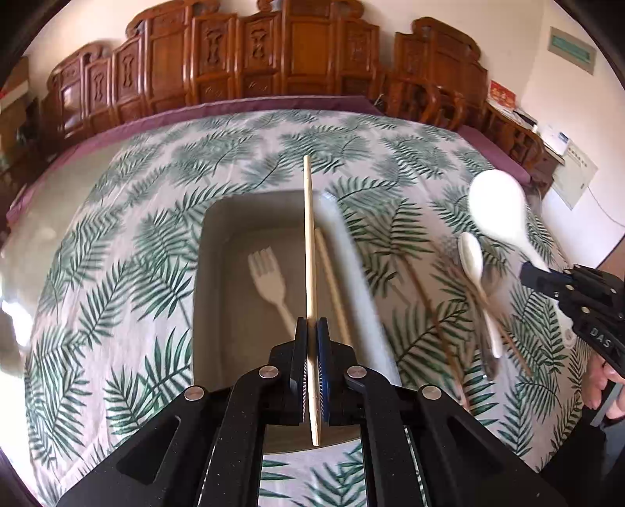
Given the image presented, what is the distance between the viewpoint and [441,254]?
0.853 ft

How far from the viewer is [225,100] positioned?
0.881 m

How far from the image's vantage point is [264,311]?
0.659ft

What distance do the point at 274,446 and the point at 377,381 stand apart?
0.121 m

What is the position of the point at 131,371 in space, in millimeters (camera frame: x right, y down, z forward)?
(-160, 94, 152)

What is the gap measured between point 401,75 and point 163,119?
1.011m

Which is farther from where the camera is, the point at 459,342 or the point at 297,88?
the point at 297,88

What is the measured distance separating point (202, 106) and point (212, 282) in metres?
1.047

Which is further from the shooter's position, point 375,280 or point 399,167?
point 399,167

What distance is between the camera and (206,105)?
2.701 ft

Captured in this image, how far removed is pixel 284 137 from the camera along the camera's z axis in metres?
0.399

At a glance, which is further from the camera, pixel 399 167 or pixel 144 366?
pixel 399 167

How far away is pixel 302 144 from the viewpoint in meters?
0.383

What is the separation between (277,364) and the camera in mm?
87

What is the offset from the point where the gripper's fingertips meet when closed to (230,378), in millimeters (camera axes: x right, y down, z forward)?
(-63, 52, 33)

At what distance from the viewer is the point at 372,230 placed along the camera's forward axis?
0.889 feet

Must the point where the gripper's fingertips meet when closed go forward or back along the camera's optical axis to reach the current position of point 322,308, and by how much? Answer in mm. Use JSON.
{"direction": "forward", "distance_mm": 74}

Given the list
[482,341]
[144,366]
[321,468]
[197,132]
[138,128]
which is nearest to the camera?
[321,468]

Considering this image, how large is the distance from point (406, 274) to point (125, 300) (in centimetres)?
29.5

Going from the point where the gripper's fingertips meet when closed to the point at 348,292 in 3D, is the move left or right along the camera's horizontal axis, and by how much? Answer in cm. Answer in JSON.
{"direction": "right", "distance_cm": 3.1}

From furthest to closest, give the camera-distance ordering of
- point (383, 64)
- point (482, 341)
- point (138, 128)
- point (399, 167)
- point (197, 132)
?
point (383, 64) > point (138, 128) > point (197, 132) > point (399, 167) > point (482, 341)

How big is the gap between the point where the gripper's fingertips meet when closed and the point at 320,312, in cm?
7.3

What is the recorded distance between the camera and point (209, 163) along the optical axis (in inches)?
13.21

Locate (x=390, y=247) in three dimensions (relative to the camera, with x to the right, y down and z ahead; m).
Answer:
(0.087, -0.021, 0.258)

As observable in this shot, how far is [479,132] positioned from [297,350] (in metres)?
1.593

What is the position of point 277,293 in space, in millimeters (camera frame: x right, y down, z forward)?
(-30, 25, 207)

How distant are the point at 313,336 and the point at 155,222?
259mm
